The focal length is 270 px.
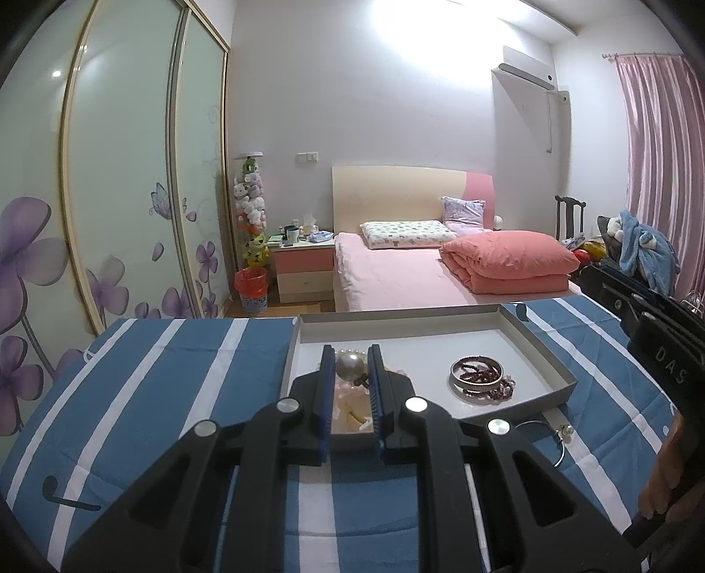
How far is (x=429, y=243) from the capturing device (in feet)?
6.035

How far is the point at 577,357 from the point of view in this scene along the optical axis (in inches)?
11.75

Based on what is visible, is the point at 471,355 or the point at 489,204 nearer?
the point at 471,355

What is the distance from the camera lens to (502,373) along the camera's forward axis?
273 millimetres

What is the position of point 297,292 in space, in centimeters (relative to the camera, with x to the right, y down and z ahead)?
(-41.5, 4.3, 205.2)

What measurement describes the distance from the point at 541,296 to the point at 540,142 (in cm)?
213.0

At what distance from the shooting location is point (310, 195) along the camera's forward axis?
2.114m

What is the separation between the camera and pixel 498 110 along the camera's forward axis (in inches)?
76.08

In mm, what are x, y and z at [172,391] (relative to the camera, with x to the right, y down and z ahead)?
(-224, 130, 267)

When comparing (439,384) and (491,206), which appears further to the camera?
(491,206)

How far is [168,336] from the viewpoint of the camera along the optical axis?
378 mm

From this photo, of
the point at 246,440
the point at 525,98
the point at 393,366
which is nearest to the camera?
the point at 246,440

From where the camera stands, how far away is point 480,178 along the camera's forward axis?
2.122m

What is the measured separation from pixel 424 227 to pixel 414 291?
909 millimetres

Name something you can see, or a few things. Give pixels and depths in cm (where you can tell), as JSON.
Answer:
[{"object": "grey tray", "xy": [542, 348], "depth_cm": 29.1}, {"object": "silver hoop", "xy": [551, 437]}, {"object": "silver bangle", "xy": [478, 378]}, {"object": "large grey pearl", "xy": [350, 368], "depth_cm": 11.4}, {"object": "pink bed", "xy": [397, 277], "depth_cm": 139.3}]

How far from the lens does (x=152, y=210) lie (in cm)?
101.4

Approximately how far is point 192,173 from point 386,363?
5.506 ft

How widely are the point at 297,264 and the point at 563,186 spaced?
9.908 ft
